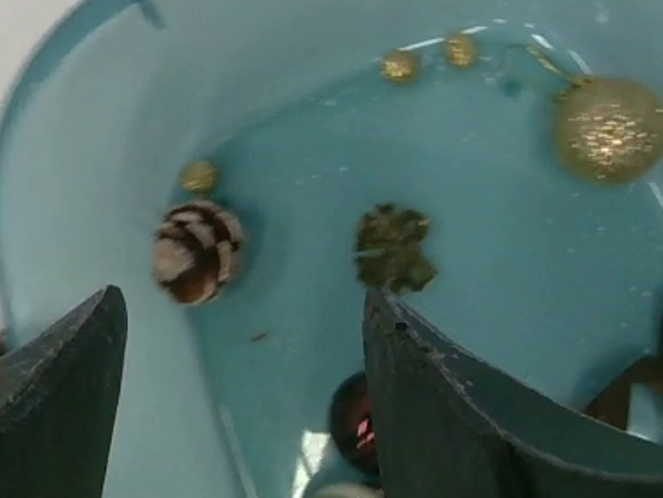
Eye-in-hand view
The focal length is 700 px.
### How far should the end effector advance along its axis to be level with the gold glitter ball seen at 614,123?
0.092 meters

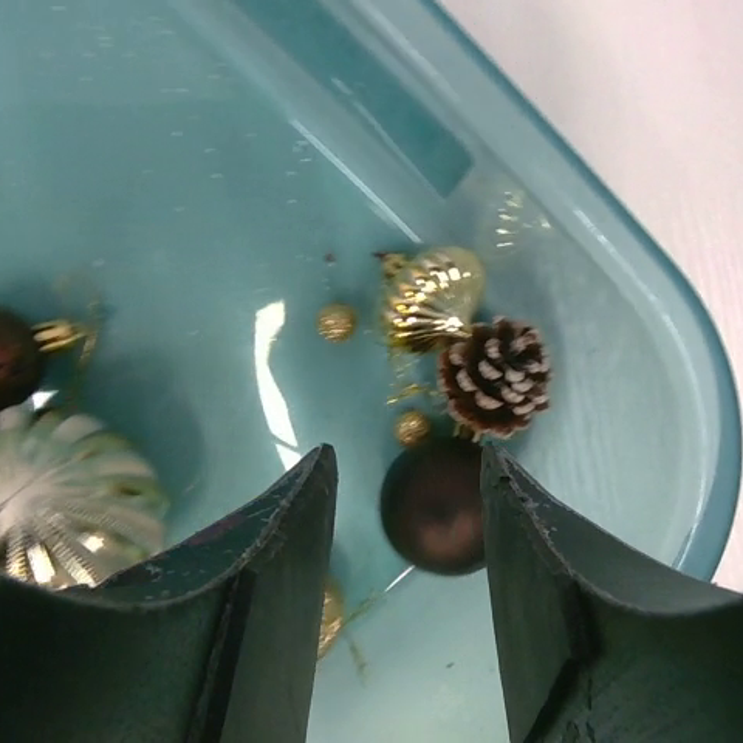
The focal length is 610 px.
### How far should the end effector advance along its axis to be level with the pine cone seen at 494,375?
0.045 meters

